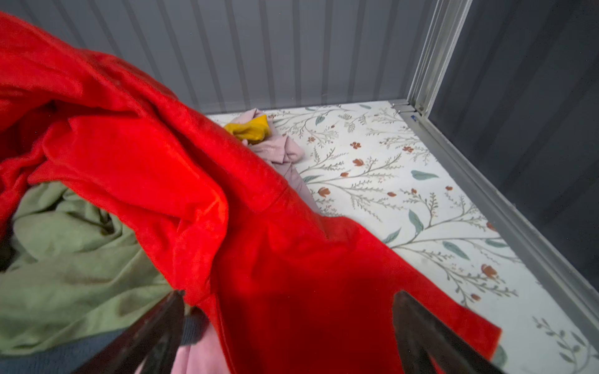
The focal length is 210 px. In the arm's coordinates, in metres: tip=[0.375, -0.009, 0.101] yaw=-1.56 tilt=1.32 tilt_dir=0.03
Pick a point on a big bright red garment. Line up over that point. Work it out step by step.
Big bright red garment: pixel (292, 278)
Spot straight below the gripper: (292, 352)
Error right in the picture ≈ 0.000 m
Error up in the picture ≈ 0.046 m
Picture right, in the arm's axes = (cos(yaw), sin(yaw)) = (cos(-1.56), sin(-1.56)) = (0.011, -1.000)
Picture up, in the arm's axes = (-sin(yaw), cos(yaw)) = (1.000, 0.011)
Move = error right × picture right + error up × picture up = 0.000 × (0.011, -1.000) + 0.046 × (1.000, 0.011) = (0.046, 0.001) m
Target = tip + move = (0.375, -0.009) + (0.046, 0.001) = (0.421, -0.008) m
Distance to move = √(0.046² + 0.001²) = 0.046 m
Lined up before moving (within 0.02 m)? 0.046 ≥ 0.02, so no
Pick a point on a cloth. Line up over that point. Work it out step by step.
Cloth: pixel (82, 282)
Spot straight below the gripper: (292, 352)
Error right in the picture ≈ -0.127 m
Error up in the picture ≈ 0.022 m
Picture right, in the arm's axes = (cos(yaw), sin(yaw)) = (cos(-1.56), sin(-1.56)) = (0.011, -1.000)
Picture up, in the arm's axes = (-sin(yaw), cos(yaw)) = (1.000, 0.011)
Move = error right × picture right + error up × picture up = -0.127 × (0.011, -1.000) + 0.022 × (1.000, 0.011) = (0.021, 0.127) m
Target = tip + move = (0.375, -0.009) + (0.021, 0.127) = (0.396, 0.118) m
Distance to move = √(0.021² + 0.127²) = 0.129 m
Lined up before moving (within 0.02 m)? 0.129 ≥ 0.02, so no
